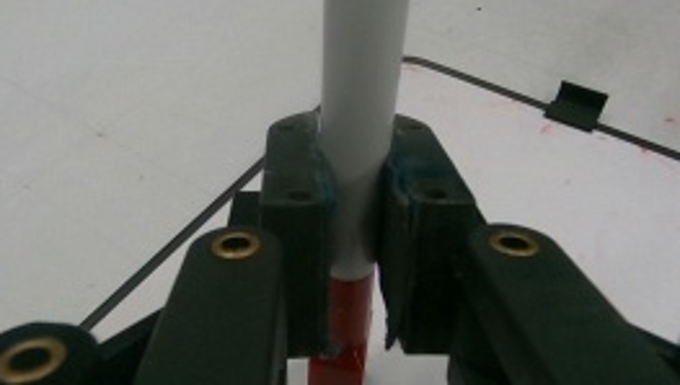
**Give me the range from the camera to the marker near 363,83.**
approx. 8.7 centimetres

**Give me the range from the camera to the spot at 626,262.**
approx. 15.4 centimetres

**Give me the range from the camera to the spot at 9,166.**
approx. 17.9 centimetres

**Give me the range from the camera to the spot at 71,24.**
approx. 23.7 centimetres

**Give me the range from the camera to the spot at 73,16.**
approx. 24.1 centimetres

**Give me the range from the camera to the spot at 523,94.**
approx. 20.2 centimetres

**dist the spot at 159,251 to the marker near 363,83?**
approx. 9.2 centimetres

